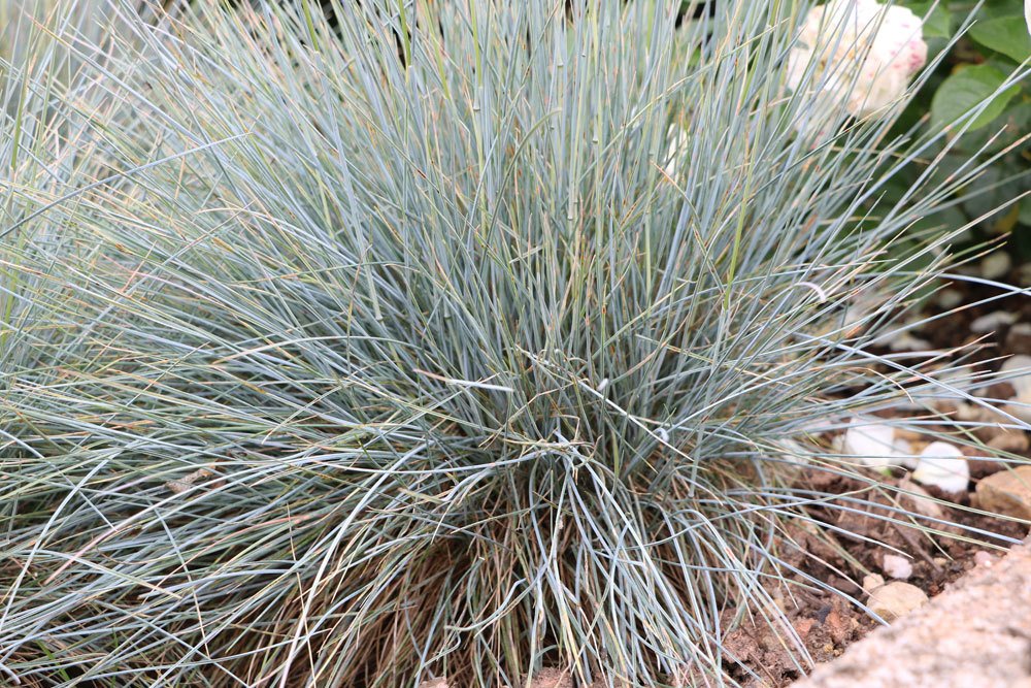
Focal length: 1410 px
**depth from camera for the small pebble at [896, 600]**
62.1 centimetres.

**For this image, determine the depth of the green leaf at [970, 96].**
69.0 centimetres.

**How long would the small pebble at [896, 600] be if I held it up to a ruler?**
2.6 centimetres.

